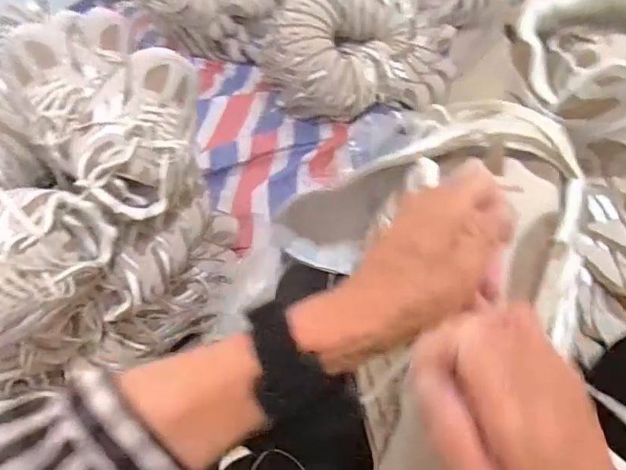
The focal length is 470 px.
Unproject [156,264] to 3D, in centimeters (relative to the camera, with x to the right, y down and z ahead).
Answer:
(-24.6, 4.6, 75.0)

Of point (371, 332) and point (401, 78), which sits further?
point (401, 78)

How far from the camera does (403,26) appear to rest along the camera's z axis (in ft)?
4.36

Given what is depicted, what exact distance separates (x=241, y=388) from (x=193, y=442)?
32 millimetres

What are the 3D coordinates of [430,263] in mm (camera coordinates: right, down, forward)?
(58, 14, 231)

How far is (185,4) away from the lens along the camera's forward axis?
1.55 metres

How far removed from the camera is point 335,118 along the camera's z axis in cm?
137.0

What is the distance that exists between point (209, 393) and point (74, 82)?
652mm

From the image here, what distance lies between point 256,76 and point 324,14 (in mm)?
367

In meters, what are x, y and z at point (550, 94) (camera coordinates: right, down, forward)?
(0.200, -0.118, 0.390)

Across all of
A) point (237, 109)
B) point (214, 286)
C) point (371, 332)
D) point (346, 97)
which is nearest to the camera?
point (371, 332)

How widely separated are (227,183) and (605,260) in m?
1.04

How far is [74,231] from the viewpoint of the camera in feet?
2.16

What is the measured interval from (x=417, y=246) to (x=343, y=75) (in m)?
1.14

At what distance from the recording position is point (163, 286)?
76.4 cm

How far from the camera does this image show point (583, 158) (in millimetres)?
420

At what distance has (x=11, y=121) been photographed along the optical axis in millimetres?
775

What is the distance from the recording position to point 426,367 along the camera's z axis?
0.19 m

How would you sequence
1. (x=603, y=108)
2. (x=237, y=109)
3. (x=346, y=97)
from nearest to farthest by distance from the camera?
(x=603, y=108)
(x=346, y=97)
(x=237, y=109)

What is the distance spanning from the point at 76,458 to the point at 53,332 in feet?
2.05

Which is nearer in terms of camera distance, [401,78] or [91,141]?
[91,141]

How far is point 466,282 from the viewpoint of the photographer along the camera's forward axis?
243mm

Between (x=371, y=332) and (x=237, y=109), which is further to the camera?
(x=237, y=109)
